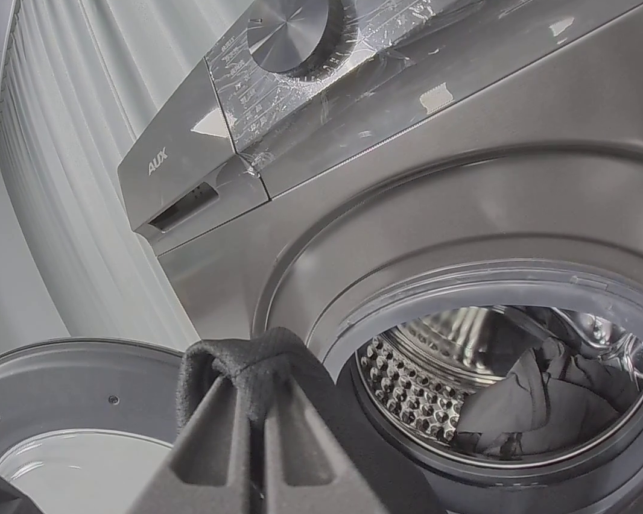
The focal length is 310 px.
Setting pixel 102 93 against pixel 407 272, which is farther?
pixel 102 93

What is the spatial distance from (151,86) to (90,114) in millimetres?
550

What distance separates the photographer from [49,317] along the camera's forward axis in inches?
107.23

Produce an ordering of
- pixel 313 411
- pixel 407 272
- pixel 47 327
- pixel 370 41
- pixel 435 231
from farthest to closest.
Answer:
pixel 47 327 → pixel 407 272 → pixel 435 231 → pixel 370 41 → pixel 313 411

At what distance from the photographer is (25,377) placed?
203mm

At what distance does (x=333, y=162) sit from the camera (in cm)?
18.3

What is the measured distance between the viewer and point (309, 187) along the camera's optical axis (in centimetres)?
20.0

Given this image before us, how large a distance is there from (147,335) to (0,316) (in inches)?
99.69

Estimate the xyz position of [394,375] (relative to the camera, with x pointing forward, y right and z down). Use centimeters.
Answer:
(57.6, 13.7, 21.6)

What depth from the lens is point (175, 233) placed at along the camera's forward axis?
303 millimetres

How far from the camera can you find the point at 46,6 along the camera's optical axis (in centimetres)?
99.1

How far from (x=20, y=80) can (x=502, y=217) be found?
310.2 cm

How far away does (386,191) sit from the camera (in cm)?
18.8

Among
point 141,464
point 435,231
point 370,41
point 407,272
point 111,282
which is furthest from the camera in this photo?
point 111,282

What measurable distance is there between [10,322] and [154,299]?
9.046 feet

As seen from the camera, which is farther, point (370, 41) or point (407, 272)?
point (407, 272)

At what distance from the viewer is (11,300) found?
2.419 m

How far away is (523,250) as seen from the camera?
0.557 feet

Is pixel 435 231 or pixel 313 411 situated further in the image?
pixel 435 231

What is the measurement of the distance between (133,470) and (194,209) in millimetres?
273

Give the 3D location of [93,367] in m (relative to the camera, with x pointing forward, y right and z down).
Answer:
(0.234, -0.198, 0.110)

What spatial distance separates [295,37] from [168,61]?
3.122 ft

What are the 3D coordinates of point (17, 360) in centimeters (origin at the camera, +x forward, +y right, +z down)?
(20.6, -27.3, 11.4)
